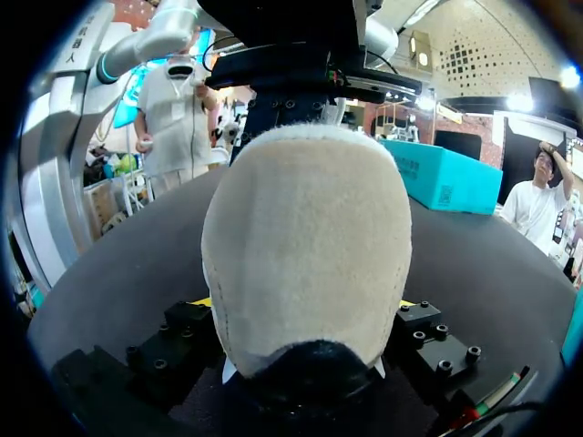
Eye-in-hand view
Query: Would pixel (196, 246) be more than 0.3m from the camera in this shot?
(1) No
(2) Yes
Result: 1
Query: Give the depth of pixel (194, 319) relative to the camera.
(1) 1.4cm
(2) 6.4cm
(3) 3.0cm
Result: 2
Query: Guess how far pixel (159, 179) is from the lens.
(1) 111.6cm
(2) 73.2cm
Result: 2
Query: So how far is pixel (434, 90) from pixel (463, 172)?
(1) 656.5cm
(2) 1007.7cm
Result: 1
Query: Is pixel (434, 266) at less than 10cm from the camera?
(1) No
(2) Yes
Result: 1
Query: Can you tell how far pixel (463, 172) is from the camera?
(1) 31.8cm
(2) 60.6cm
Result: 1
